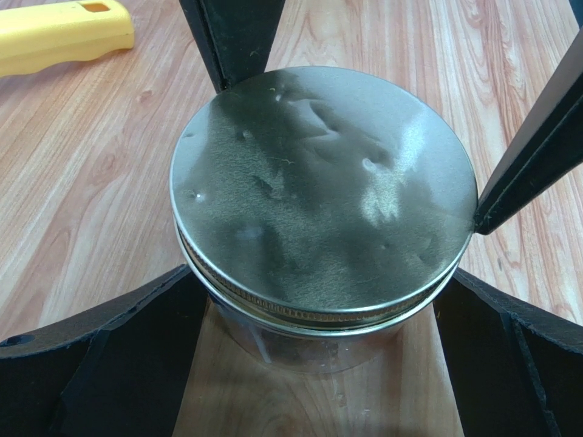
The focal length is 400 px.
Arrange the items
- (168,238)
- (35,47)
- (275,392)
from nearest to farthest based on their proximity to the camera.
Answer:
(275,392) → (168,238) → (35,47)

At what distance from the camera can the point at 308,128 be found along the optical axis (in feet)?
0.356

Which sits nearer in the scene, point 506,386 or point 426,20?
point 506,386

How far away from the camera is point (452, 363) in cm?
12.1

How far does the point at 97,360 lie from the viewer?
79mm

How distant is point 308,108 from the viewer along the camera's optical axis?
113mm

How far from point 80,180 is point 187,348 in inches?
3.97

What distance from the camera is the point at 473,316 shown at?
0.105 meters

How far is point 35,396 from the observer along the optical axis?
0.207ft

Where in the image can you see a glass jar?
(310, 342)

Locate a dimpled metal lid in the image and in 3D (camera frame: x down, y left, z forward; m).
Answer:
[319,191], at (-0.007, -0.007, 0.098)

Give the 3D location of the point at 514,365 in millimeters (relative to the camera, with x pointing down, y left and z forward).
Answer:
(32, -49, 82)

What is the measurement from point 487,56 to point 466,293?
19.3cm

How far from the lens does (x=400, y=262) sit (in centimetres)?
8.9

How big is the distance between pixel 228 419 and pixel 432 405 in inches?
2.80

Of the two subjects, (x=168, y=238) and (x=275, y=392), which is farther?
(x=168, y=238)

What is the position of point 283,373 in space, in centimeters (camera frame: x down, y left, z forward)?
(5.6, 0.3, 14.1)

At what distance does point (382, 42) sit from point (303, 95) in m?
0.156

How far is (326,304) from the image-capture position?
84mm
